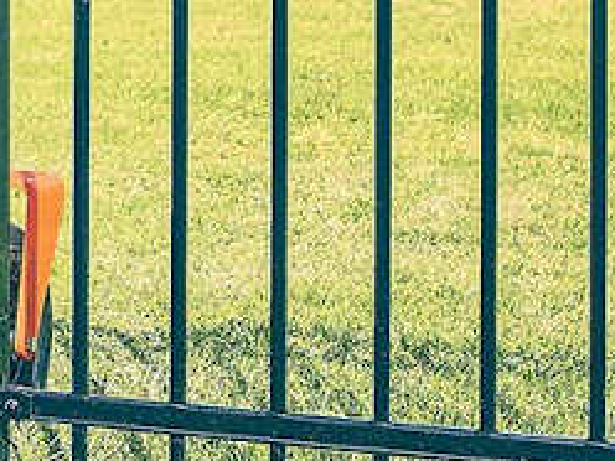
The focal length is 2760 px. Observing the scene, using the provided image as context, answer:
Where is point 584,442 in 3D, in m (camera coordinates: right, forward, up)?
(0.44, 4.55, -0.34)

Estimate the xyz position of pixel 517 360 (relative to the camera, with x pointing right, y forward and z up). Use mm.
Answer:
(483, 6619, -305)

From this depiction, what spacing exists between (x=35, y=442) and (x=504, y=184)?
4.28 metres

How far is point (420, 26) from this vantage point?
45.7 feet

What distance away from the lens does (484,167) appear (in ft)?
14.6

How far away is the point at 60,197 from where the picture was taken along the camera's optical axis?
529 centimetres

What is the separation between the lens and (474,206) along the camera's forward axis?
29.7 feet

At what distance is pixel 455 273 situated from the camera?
785cm

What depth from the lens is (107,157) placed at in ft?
32.9

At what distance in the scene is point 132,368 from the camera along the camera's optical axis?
6.29m

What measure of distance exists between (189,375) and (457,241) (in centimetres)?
224

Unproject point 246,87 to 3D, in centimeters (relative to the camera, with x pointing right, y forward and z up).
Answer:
(-27, 1194, 61)

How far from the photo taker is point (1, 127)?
474cm

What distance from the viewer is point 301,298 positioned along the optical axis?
293 inches
